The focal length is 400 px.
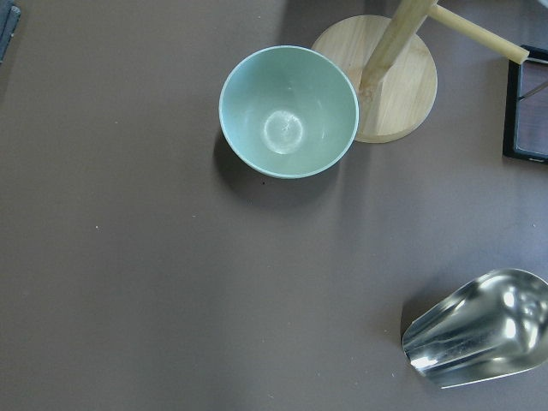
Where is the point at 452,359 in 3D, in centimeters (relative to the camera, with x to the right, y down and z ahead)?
(17.4, 15.2, 38.8)

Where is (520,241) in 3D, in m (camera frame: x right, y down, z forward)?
(0.268, 0.040, 0.432)

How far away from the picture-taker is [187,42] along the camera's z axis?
0.44 meters

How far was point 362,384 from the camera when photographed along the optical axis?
1.296 ft

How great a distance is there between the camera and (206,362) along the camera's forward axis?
15.28 inches

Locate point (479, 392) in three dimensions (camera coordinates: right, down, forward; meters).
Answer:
(0.209, 0.192, 0.402)

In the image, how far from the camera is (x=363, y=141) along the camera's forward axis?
1.438ft

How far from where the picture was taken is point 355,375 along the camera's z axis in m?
0.40

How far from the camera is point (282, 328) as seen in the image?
0.40m

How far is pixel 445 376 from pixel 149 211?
339 mm

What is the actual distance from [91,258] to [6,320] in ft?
0.32

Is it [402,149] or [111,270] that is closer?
[111,270]

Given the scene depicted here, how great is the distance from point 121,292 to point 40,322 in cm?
8.0

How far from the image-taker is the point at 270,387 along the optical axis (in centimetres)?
38.8

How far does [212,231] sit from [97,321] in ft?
0.46

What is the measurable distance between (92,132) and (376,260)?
330 millimetres

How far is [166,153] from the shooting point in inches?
16.57

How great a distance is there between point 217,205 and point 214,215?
1.1 cm

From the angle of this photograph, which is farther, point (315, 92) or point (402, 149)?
point (402, 149)

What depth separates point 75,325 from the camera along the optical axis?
385mm
